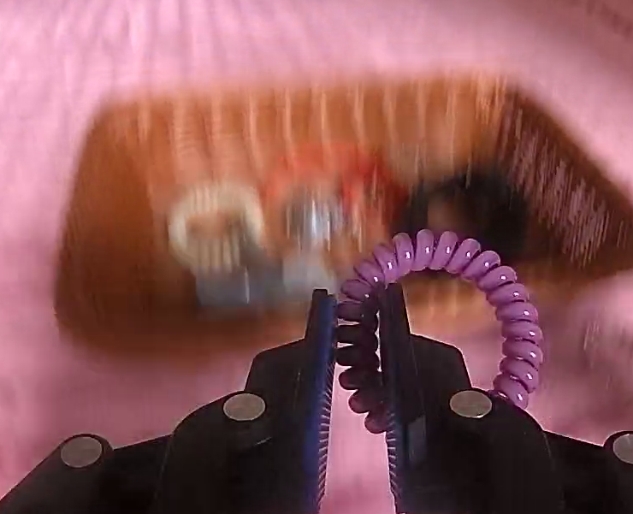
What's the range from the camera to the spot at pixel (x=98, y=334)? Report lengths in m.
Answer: 0.181 m from the camera.
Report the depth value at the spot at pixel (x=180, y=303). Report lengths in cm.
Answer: Depth: 25.4 cm.
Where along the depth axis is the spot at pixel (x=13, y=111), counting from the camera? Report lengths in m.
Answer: The spot at pixel (x=13, y=111) sits about 0.389 m away.
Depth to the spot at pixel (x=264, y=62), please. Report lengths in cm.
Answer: Around 46.7 cm.
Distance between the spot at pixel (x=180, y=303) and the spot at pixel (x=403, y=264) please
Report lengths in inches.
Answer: About 5.9 in apart.
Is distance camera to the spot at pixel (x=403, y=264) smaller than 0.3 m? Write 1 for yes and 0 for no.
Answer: 1
